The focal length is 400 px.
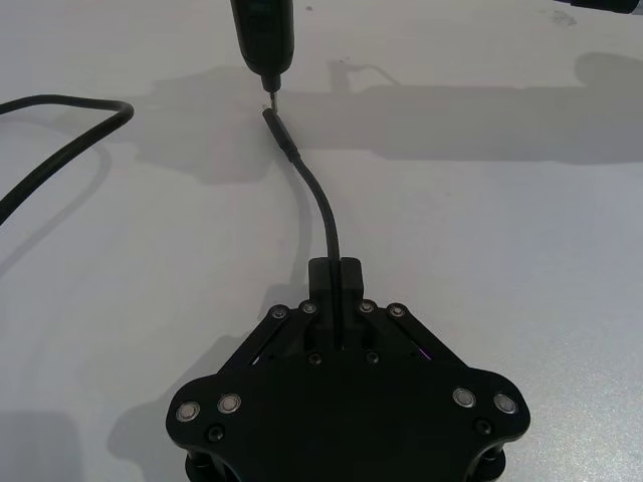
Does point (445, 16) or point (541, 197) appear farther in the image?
point (445, 16)

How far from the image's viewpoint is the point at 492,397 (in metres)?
0.104

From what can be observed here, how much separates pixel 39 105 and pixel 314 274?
22.8cm

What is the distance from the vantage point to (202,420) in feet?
0.327

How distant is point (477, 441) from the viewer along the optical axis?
9.3 centimetres

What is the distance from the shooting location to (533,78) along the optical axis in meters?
0.280

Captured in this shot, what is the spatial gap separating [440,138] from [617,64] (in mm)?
168

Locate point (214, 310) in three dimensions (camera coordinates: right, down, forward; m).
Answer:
(-0.052, 0.034, 0.195)

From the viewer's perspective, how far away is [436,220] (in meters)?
0.215

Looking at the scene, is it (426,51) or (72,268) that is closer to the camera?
(72,268)

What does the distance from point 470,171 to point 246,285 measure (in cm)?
14.5

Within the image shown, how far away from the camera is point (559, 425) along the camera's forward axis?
16.4 cm

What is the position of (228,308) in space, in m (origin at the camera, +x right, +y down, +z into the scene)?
(-0.045, 0.033, 0.195)

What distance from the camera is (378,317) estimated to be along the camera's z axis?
0.146 meters

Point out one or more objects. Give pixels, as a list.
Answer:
- cord (323, 210)

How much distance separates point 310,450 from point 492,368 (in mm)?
114

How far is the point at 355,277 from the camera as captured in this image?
0.162 m

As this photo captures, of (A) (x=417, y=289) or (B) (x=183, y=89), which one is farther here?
(B) (x=183, y=89)
